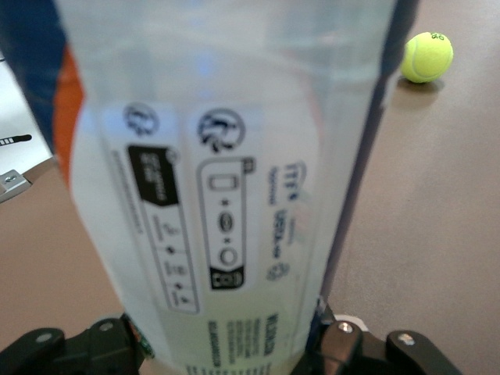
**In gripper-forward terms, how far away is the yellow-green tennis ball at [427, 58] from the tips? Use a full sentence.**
Looking down the gripper's axis, the fingertips are behind the yellow-green tennis ball at [427, 58] by 25.4 cm.

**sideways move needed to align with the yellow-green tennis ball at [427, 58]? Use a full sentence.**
Centering the tool tip on the yellow-green tennis ball at [427, 58] calls for a sideways translation of 24.2 cm right.

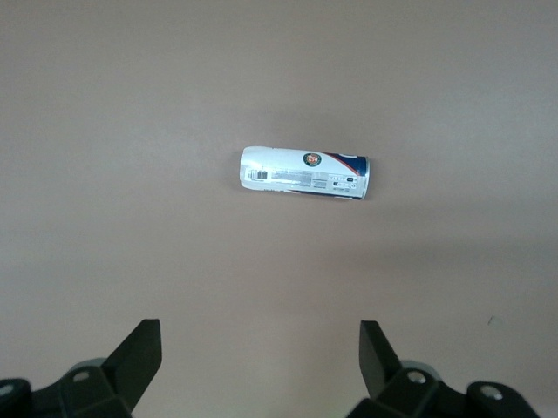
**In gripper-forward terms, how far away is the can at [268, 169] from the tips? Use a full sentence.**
Looking down the gripper's axis, the fingertips are behind the can at [268, 169] by 39.8 cm.

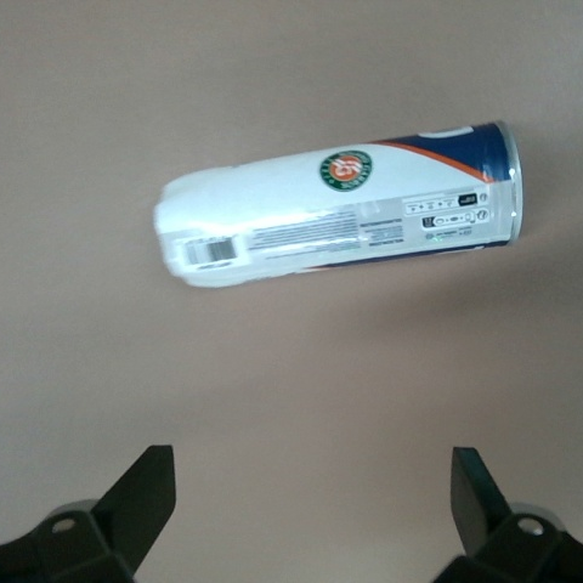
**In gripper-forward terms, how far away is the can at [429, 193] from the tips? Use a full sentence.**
Looking down the gripper's axis, the fingertips are behind the can at [429, 193] by 10.3 cm.

